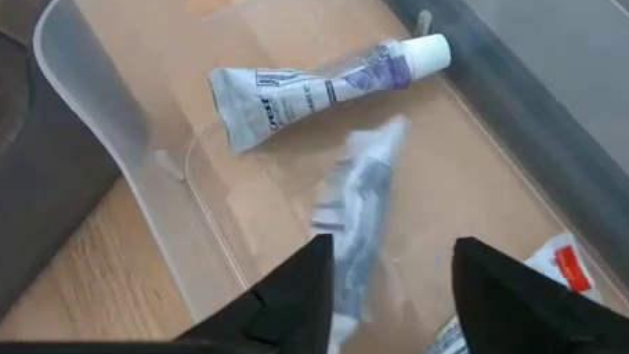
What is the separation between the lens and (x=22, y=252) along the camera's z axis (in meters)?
0.165

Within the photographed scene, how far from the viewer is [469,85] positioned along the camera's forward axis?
18.4 centimetres

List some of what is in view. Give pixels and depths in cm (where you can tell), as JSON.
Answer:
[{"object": "red cap", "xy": [561, 262], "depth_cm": 14.7}, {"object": "purple band", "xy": [387, 72]}, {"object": "blurred white tube", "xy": [362, 190], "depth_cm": 16.8}]

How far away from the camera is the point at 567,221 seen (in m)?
0.163

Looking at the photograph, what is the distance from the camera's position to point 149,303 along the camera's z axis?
172mm

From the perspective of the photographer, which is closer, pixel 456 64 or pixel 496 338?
pixel 496 338

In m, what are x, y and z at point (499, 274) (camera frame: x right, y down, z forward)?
(0.033, 0.017, 0.077)

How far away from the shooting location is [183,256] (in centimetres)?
17.7

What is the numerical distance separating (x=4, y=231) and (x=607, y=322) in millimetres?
170

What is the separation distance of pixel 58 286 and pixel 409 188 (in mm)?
141

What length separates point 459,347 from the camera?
135 mm

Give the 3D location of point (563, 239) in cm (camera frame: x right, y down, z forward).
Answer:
(8.7, 2.2, 15.1)

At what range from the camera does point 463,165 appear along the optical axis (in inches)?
7.04

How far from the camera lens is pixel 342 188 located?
0.558 feet

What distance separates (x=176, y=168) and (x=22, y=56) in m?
0.100

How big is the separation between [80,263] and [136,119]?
0.198 feet

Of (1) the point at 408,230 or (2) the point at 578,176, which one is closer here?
(2) the point at 578,176

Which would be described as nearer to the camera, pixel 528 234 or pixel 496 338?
pixel 496 338
